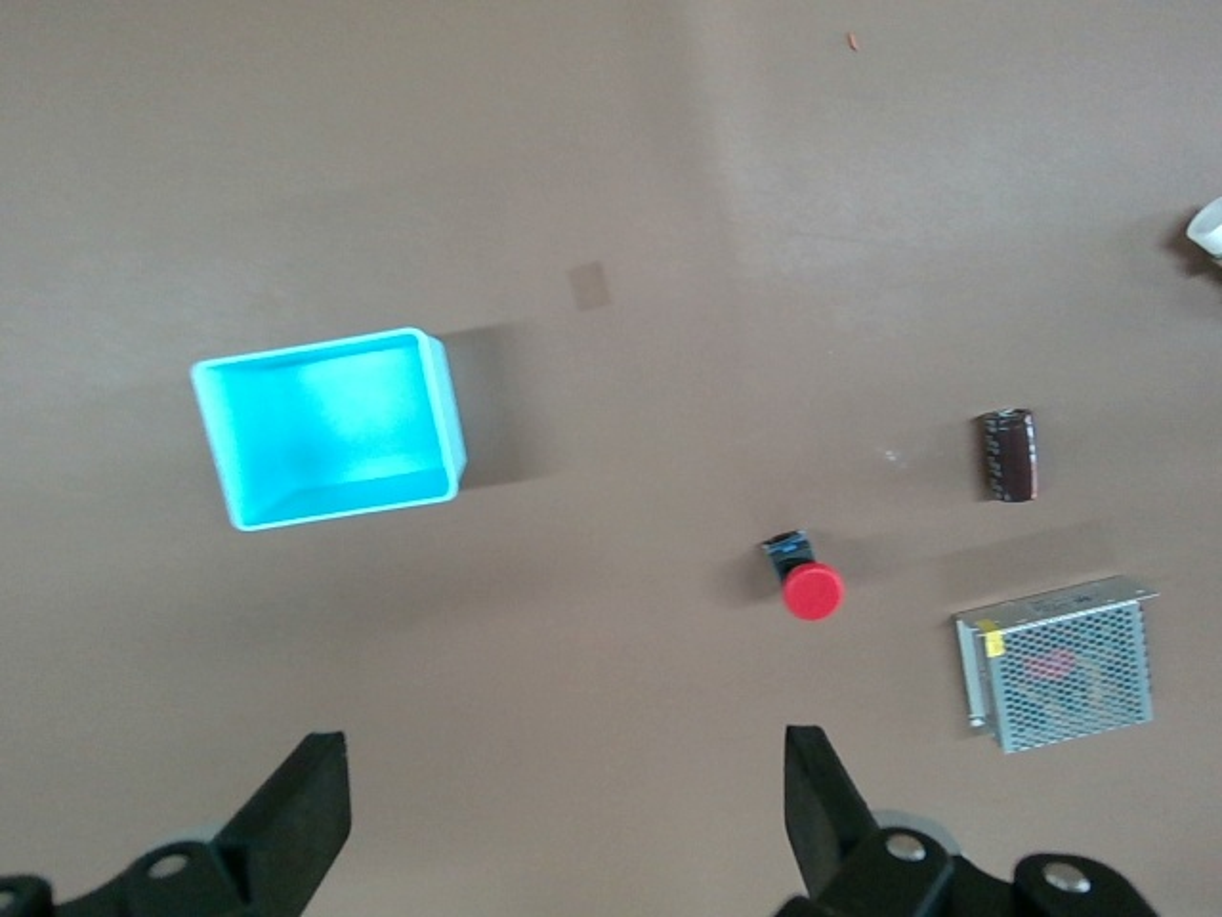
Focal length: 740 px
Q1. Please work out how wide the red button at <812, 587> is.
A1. 3.8 cm.

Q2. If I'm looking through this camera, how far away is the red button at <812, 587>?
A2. 47.5 cm.

